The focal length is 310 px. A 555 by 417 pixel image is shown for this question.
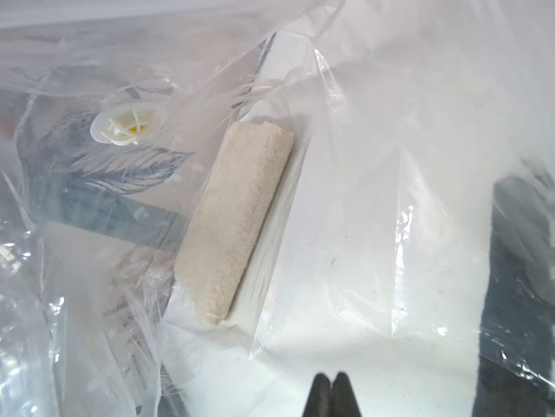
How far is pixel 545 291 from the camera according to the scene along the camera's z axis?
183 millimetres

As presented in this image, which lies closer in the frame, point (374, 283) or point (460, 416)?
point (460, 416)

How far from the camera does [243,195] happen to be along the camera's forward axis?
477 millimetres

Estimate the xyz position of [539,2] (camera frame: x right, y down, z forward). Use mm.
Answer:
(244, -180, 258)

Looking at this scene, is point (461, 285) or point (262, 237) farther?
point (262, 237)

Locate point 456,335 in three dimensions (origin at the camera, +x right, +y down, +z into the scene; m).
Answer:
(0.141, 0.093, 0.227)

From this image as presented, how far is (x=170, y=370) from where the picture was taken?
1.868 feet

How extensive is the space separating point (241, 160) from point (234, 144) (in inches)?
1.72

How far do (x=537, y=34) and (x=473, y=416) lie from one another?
11.84 inches

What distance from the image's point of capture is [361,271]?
1.037 ft

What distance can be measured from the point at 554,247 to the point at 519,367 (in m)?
0.079

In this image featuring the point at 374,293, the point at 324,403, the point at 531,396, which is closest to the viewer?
the point at 324,403

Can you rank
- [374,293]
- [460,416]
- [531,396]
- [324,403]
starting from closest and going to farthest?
[324,403], [531,396], [460,416], [374,293]

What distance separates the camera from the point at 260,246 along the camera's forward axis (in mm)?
474

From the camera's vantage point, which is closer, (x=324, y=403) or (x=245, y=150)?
(x=324, y=403)

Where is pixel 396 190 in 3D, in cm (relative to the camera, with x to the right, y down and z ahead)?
(12.6, -1.7, 31.2)

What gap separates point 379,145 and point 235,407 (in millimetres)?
354

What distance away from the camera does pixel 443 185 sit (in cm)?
27.2

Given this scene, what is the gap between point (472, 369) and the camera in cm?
21.1

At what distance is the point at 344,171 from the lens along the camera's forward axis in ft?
1.252

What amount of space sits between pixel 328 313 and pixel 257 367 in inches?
5.15

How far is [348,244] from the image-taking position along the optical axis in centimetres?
34.2

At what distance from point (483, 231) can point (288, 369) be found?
0.249 metres
